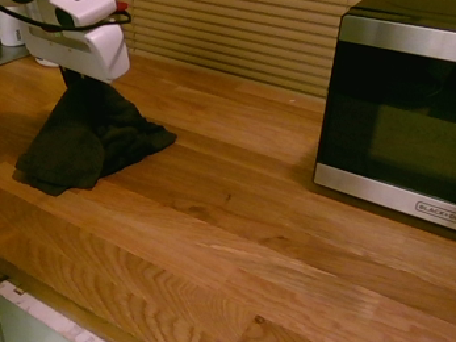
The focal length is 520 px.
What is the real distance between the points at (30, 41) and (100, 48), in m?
0.179
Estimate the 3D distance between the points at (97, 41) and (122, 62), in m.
0.045
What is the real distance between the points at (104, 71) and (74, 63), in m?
0.068
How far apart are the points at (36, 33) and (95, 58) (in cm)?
13.8
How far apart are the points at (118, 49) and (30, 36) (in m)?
0.176
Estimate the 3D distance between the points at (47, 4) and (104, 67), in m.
0.101
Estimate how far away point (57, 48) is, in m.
0.717
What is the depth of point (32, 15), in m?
0.661
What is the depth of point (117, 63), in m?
0.655
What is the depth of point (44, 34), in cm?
72.9
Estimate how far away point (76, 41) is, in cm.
67.4
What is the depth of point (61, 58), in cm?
72.5
